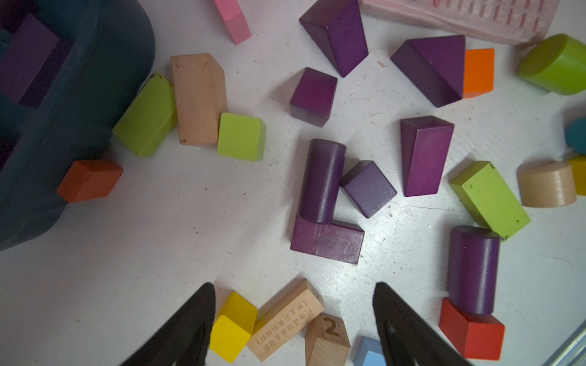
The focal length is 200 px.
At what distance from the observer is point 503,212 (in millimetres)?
166

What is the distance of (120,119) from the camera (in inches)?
6.43

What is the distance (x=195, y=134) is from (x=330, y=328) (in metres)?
0.18

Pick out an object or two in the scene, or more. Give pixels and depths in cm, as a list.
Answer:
- bar [326,242]: 17.1 cm
- yellow cube [234,326]: 16.1 cm
- cylinder [323,180]: 15.3 cm

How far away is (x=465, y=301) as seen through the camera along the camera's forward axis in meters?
0.17

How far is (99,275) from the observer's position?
0.626 ft

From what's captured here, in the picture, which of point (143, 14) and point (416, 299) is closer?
point (143, 14)

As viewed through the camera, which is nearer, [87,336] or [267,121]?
[267,121]

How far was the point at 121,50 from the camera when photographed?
13.1cm

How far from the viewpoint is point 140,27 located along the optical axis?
0.456 feet

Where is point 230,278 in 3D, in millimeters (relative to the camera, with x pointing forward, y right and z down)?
(190, -59, 85)

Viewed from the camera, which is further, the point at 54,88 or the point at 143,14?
the point at 143,14

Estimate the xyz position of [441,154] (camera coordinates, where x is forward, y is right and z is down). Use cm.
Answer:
(16.1, 11.6, -1.9)

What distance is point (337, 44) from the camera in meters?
0.15

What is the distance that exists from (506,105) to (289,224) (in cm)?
20.7

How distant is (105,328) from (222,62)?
25.7 cm

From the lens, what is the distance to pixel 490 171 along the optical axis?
0.533ft

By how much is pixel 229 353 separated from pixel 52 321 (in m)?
0.18
